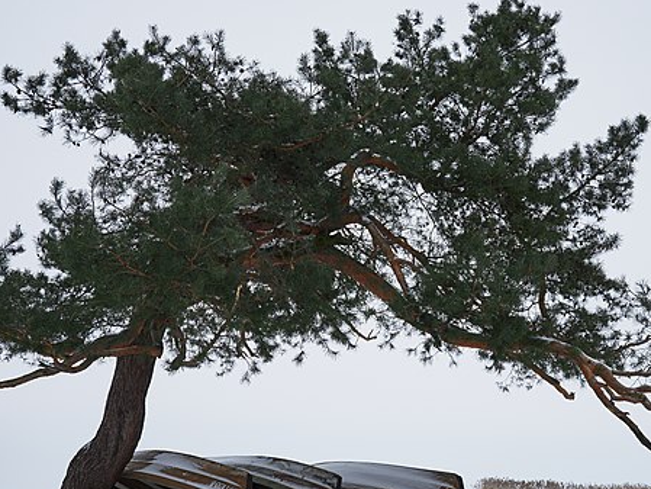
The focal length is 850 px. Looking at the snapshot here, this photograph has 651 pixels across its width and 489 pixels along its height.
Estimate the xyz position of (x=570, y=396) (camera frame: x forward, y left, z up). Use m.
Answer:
(11.85, -3.49, -2.17)

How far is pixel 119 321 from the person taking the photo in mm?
11582

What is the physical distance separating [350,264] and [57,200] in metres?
4.23

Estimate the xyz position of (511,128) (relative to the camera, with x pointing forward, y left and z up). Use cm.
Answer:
(1223, -268, 167)

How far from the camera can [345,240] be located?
42.5 ft

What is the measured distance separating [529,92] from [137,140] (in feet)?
18.5

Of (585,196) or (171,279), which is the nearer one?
(171,279)

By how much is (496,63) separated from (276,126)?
10.1 feet

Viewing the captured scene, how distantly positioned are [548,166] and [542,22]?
2149 mm

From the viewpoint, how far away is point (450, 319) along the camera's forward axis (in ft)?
35.6

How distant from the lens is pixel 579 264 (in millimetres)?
12832

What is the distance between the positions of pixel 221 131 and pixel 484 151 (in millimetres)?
3782

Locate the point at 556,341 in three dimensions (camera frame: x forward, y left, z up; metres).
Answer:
(11.10, -3.07, -1.29)

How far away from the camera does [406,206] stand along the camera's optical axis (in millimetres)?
12910

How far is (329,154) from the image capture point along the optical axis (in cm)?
1159

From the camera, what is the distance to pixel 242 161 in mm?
11727

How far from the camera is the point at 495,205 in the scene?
40.5 ft

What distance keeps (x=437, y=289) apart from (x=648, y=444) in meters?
3.72

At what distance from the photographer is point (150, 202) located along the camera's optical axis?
1083 cm

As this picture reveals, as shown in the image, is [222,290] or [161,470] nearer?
[222,290]

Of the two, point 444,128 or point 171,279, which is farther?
point 444,128
